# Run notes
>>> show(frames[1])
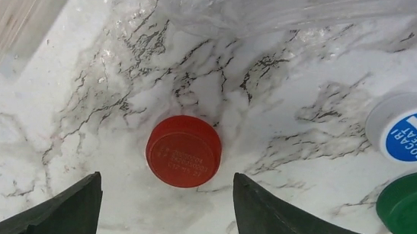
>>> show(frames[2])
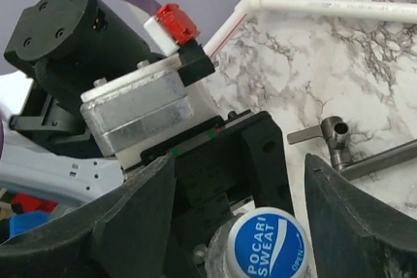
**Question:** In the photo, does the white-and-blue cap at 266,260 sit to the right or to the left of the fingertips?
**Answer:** Right

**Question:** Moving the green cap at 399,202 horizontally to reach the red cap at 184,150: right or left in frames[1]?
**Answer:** Left

